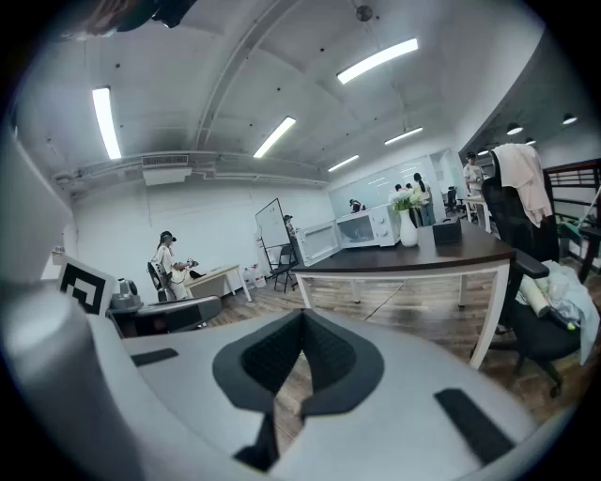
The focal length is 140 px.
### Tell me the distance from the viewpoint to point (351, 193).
5.689 m

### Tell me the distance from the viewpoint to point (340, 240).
1.112 m

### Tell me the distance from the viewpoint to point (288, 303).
2.083 m

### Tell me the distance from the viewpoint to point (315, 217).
5.580 m

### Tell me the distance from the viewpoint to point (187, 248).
2.618 m

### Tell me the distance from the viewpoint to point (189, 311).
0.099 m

